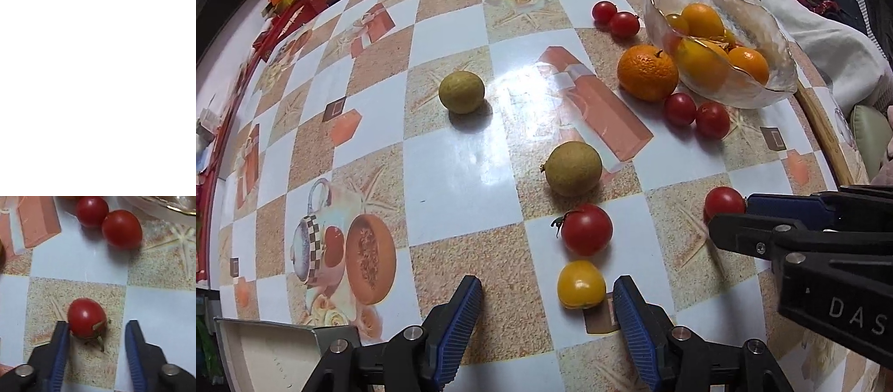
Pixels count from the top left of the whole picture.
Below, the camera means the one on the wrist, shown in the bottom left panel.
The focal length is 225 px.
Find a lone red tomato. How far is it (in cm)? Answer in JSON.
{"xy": [86, 317], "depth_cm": 11.6}
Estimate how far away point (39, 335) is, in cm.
13.9
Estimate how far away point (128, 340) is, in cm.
11.3
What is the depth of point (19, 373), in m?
0.07
